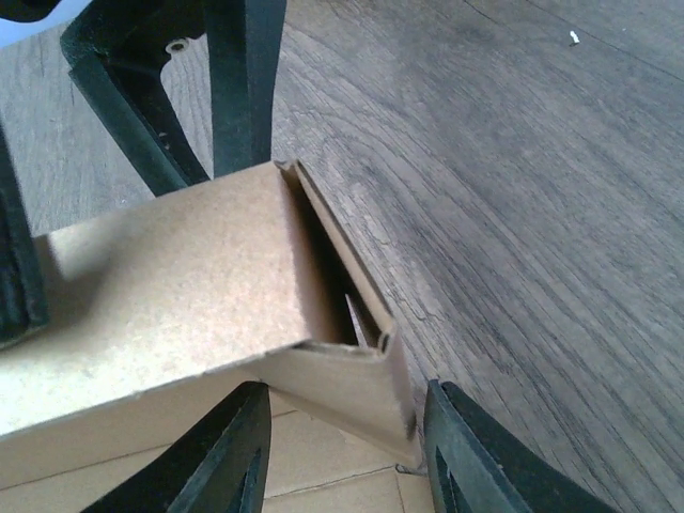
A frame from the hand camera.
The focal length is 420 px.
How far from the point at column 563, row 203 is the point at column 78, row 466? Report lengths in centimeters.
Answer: about 25.0 centimeters
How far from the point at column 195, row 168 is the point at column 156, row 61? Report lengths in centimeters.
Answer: about 3.8 centimeters
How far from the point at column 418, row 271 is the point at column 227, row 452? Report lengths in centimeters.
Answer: about 14.4 centimeters
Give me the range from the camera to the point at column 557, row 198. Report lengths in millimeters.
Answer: about 204 millimeters
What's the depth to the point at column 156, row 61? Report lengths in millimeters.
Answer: about 114 millimeters
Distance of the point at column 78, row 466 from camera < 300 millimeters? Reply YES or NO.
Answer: YES
